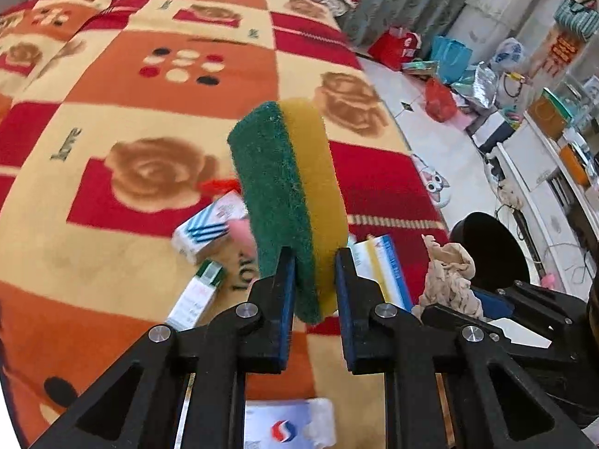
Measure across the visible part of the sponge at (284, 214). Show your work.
Real size ≈ 4.3 cm
Edges: (250, 223), (343, 200)
Size in pixels = √((343 − 250)² + (223 − 200)²) = 96 px
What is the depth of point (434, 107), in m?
1.765
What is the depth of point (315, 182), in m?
0.111
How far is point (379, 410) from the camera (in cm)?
20.2
